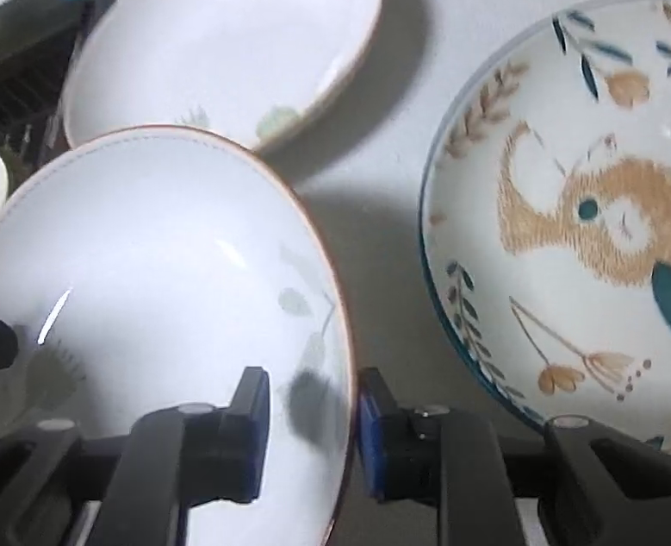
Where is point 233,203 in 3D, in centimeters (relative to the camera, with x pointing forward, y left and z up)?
(18.0, 2.9, 2.0)

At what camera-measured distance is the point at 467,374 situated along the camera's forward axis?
218 mm

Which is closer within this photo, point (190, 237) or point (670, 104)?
point (190, 237)

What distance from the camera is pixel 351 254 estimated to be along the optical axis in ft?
0.848

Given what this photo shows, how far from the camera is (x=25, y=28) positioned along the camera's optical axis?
1.523 feet

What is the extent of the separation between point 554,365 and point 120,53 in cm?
29.1

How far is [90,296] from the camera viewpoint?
0.207 m

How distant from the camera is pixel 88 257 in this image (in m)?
0.206

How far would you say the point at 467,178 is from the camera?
9.12 inches

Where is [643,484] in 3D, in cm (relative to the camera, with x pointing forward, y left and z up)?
(7.6, -4.2, -2.9)

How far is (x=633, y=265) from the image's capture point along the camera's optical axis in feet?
0.674

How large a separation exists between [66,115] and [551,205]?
0.817 feet

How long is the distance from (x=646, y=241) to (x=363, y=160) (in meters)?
0.126

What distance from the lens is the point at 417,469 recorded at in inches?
3.76

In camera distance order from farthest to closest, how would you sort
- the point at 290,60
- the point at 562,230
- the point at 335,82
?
the point at 290,60 > the point at 335,82 > the point at 562,230

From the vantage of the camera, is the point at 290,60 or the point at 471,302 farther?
the point at 290,60

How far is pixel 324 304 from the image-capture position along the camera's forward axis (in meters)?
0.157

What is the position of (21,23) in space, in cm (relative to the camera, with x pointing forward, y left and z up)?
(47.1, 27.1, 21.2)

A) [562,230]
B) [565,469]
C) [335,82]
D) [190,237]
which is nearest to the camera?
[565,469]

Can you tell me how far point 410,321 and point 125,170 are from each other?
0.379 ft

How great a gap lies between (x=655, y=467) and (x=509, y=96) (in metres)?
0.189

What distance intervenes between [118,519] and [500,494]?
45 mm

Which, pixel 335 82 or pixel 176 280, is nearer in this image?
pixel 176 280
